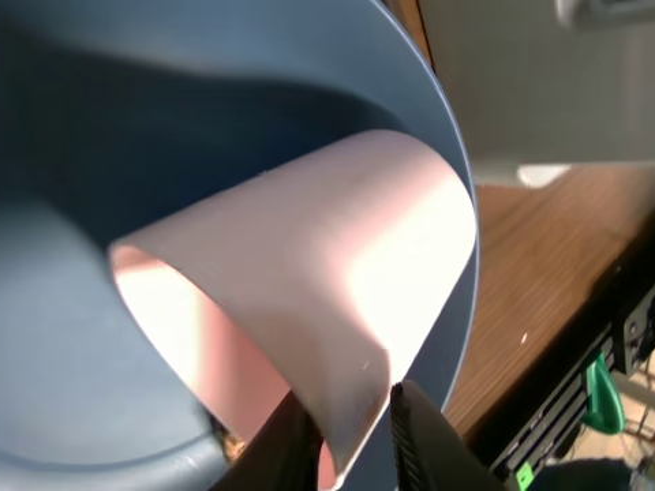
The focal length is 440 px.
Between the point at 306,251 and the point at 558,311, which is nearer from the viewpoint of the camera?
the point at 306,251

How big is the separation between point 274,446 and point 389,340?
0.035 meters

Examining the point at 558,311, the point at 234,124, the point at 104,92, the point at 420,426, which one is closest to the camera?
the point at 420,426

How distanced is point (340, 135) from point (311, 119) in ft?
0.037

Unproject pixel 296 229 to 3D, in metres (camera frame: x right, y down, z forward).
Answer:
(-0.006, -0.003, 0.091)

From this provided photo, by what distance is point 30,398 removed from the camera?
0.131m

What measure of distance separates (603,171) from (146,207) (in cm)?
27.9

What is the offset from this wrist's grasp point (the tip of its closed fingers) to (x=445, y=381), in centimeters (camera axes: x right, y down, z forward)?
(3.8, 1.6, 6.3)

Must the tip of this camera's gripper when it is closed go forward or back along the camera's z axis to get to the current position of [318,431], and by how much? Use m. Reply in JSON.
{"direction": "back", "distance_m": 0.018}

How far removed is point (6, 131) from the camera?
0.112 meters

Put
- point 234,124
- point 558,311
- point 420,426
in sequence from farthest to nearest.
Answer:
point 558,311 > point 234,124 > point 420,426

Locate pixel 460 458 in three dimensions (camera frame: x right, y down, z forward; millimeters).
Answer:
(18, 30, 60)

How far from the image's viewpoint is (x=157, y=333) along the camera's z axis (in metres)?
0.132

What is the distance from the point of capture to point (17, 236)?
12.1cm

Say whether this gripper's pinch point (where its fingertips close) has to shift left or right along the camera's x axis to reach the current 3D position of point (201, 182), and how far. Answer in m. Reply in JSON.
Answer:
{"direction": "left", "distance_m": 0.045}

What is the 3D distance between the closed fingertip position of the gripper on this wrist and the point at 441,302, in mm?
37

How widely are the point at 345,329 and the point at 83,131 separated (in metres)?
0.091

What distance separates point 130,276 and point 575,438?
33.3cm

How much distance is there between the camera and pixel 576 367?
28.2 centimetres

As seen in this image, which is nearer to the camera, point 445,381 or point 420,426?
point 420,426

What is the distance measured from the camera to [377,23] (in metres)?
0.112

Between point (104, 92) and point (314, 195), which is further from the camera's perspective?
point (104, 92)

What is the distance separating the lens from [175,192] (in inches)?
5.53

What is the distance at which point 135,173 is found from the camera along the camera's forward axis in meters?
0.132

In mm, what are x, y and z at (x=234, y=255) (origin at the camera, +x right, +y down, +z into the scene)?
(-17, 2, 83)

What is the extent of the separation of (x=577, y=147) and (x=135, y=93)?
145 mm

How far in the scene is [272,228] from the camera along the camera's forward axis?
0.295 feet
